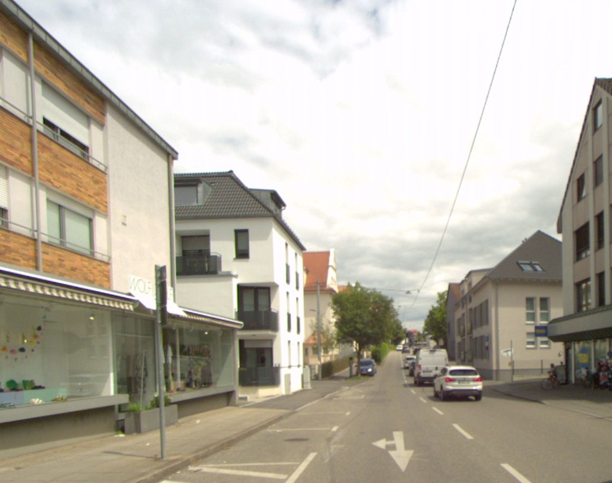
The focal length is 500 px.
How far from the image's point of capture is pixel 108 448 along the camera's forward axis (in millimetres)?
10460

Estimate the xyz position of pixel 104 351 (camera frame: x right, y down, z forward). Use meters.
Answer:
(-4.72, 2.70, 12.71)

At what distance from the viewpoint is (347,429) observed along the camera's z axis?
1326cm

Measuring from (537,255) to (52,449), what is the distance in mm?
40970

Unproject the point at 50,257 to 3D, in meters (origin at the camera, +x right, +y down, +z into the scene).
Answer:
(-6.40, 0.60, 14.58)

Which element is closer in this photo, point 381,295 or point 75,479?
point 75,479

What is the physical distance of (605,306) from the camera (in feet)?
78.2

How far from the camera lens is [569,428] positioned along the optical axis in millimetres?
11467

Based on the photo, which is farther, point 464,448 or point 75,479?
point 464,448

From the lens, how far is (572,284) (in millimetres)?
27985

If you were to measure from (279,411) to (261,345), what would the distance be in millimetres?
10080

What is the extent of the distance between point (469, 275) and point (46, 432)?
46.3 meters

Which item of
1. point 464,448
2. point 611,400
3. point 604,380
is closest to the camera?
point 464,448

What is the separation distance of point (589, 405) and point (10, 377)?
1799 centimetres

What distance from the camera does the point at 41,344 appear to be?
11.8 metres

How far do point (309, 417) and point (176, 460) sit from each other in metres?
8.87

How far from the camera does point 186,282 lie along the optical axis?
27.9m

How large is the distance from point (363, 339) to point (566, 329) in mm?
20801

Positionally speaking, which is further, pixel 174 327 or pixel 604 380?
pixel 604 380

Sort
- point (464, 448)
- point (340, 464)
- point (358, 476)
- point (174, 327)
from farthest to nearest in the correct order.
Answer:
point (174, 327)
point (464, 448)
point (340, 464)
point (358, 476)

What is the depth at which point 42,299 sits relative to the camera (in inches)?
375

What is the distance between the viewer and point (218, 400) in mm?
18162

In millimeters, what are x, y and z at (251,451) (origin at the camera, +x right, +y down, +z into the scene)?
(-1164, 4414, 10290)
